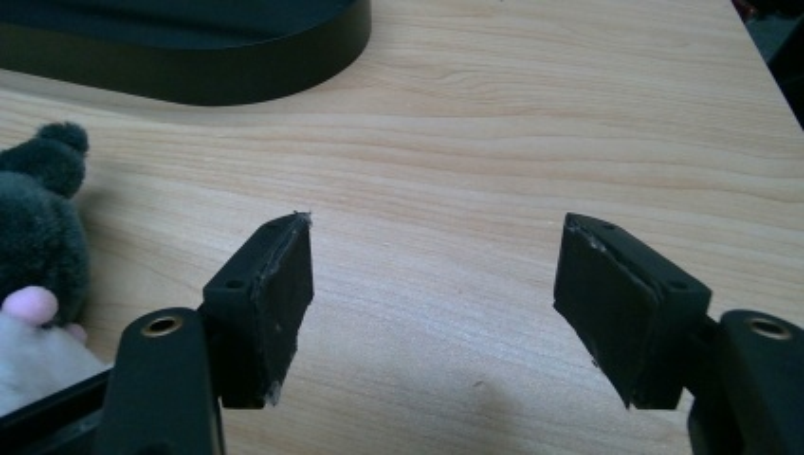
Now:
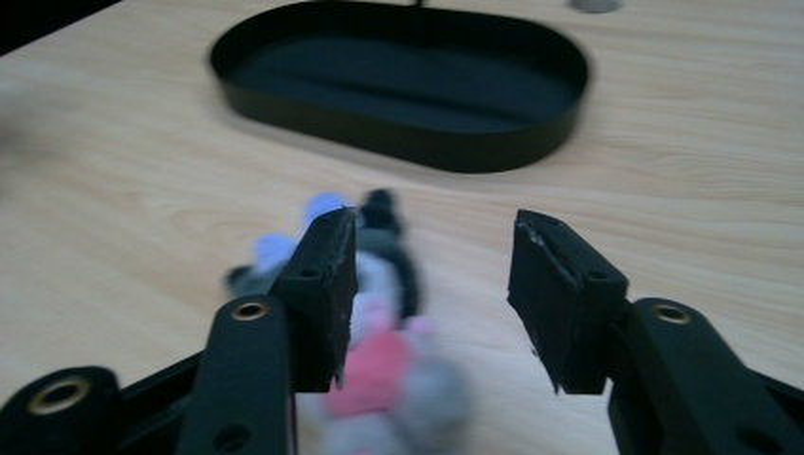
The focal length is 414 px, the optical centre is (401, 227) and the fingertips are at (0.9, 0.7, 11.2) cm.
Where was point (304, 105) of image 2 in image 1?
out of view
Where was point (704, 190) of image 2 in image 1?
[486, 107]
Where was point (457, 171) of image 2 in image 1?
[208, 104]
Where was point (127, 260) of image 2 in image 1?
out of view
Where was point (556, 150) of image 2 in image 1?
[332, 73]
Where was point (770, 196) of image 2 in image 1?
[550, 109]
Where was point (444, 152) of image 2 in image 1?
[188, 80]
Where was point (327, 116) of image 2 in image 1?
[20, 38]
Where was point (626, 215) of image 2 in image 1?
[400, 139]
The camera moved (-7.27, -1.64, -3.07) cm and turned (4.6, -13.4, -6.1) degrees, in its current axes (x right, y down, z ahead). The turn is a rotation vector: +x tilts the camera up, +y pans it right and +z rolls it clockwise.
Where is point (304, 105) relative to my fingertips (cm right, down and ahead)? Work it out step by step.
Same point in image 1: out of view, so can't triangulate
Estimated depth ≈ 26.9 cm
Right of the camera = (x − centre x) × depth ÷ focal length = (304 − 401) × 26.9 ÷ 414 = -6.3 cm
Down from the camera = (y − centre y) × depth ÷ focal length = (105 − 227) × 26.9 ÷ 414 = -7.9 cm
Offset = (right, down, depth) − fingertips = (-6.3, -7.9, 26.9) − (0.9, 0.7, 11.2) = (-7.2, -8.6, 15.7) cm
If I closed now, would that point be between the fingertips? no
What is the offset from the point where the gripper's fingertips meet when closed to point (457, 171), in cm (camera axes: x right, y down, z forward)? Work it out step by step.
Same point in image 1: (208, 104)
Lens distortion: small
Corrected for the turn = (208, 104) rotated by (-4.6, 13.4, 6.1) degrees = (329, 134)
Shift in x = 329 − 457 = -128 px
Pixels from centre = 329 − 401 = -72 px
Depth = (focal length × move right − pixels from centre × move ahead) ÷ shift = (414 × (-7.27) − (-72) × (-3.07)) ÷ (-128) = (-3009.78 − 221.04) ÷ (-128) = -3230.82 ÷ (-128) = 25.2 cm
Right of the camera = (x − centre x) × depth ÷ focal length = (457 − 401) × 25.2 ÷ 414 = 3.4 cm
Down from the camera = (y − centre y) × depth ÷ focal length = (171 − 227) × 25.2 ÷ 414 = -3.4 cm
Offset = (right, down, depth) − fingertips = (3.4, -3.4, 25.2) − (0.9, 0.7, 11.2) = (2.5, -4.1, 14.0) cm
If I closed now, would that point be between the fingertips? no
